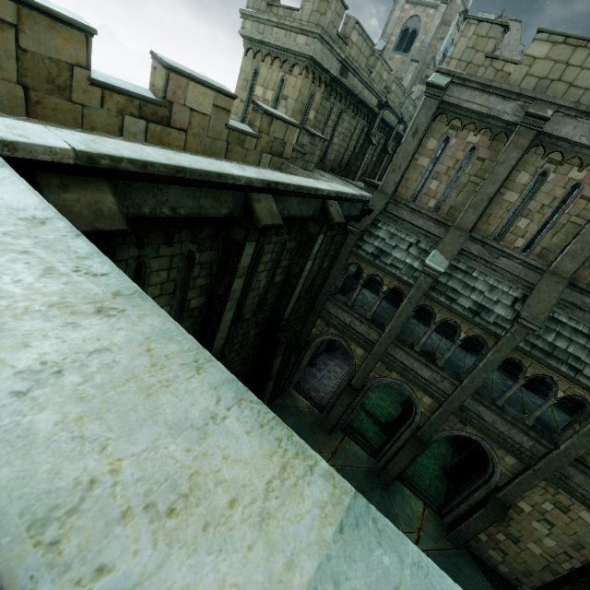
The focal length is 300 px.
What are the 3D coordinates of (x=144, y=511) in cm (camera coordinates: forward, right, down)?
(81, -41, 59)

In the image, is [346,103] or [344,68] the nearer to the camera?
[344,68]

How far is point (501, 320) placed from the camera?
32.3 feet

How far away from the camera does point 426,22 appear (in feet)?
90.4

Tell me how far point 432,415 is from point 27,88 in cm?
1456

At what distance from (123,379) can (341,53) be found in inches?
606

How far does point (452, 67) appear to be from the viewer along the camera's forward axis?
9844mm

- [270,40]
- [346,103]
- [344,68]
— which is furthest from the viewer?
[346,103]

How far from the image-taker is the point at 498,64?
9211mm

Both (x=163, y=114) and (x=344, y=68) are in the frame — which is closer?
(x=163, y=114)

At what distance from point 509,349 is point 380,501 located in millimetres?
8118

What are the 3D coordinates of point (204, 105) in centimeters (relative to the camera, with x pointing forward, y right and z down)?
(805, -248, -517)

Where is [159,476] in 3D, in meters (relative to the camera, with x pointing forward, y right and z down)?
(0.89, -0.41, 0.55)

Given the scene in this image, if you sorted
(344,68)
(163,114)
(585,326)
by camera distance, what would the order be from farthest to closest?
(344,68)
(585,326)
(163,114)

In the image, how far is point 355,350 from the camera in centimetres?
1302

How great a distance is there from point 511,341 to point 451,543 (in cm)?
887

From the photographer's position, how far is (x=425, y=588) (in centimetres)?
90

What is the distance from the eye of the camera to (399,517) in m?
12.0

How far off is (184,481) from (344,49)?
1615 cm

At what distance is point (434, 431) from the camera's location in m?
11.6

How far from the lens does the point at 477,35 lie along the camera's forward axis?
9.33 metres

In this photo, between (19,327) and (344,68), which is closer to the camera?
(19,327)

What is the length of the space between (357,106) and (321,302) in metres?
11.1
